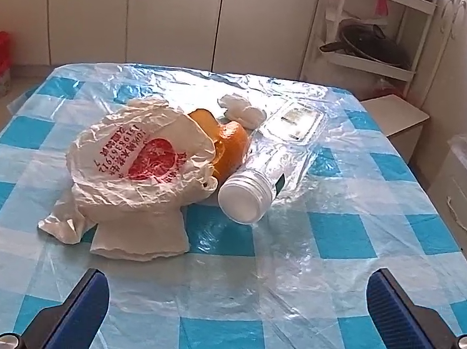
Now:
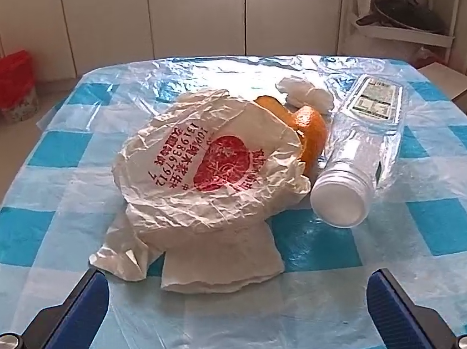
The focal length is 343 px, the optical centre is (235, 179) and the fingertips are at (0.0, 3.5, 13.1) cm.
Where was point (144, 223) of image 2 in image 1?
[84, 199]
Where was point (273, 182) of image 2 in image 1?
[187, 179]
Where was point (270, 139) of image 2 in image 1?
[192, 145]
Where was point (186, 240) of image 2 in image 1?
[114, 216]
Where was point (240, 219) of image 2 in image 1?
[156, 204]
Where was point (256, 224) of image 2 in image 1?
[170, 210]
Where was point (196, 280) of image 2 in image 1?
[118, 248]
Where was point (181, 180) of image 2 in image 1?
[118, 170]
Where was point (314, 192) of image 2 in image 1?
[220, 191]
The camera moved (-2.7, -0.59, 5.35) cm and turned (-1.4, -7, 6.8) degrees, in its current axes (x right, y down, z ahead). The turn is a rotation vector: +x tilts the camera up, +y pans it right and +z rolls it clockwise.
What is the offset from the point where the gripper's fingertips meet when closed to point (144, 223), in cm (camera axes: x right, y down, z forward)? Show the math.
In image 1: (84, 199)
Lens distortion: too large to triangulate
Depth by eye: about 20.2 cm
Right of the camera: about -5.6 cm
Down from the camera: about 2.7 cm
Offset = (right, down, depth) - fingertips = (-5.6, 2.7, 20.2) - (0.0, 3.5, 13.1) = (-5.6, -0.8, 7.1) cm
Would closing now pinch that exact spot? no
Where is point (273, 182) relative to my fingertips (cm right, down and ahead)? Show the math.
In image 1: (187, 179)
Lens distortion: small
Without the rotation = (187, 179) rotated by (1.4, 7, -6.8) degrees = (229, 174)
Disparity in x = 229 - 273 = -44 px
Pixels from centre = 229 - 235 = -6 px
Depth = (focal length * move right - pixels from centre * move ahead) / disparity = (343 * (-2.7) - (-6) * 5.35) / (-44) = (-926.1 - (-32.1)) / (-44) = -894 / (-44) = 20.3 cm
Right of the camera = (x - centre x) * depth / focal length = (273 - 235) * 20.3 / 343 = 2.2 cm
Down from the camera = (y - centre y) * depth / focal length = (182 - 179) * 20.3 / 343 = 0.2 cm
Offset = (right, down, depth) - fingertips = (2.2, 0.2, 20.3) - (0.0, 3.5, 13.1) = (2.2, -3.3, 7.2) cm
Would closing now pinch that exact spot? no
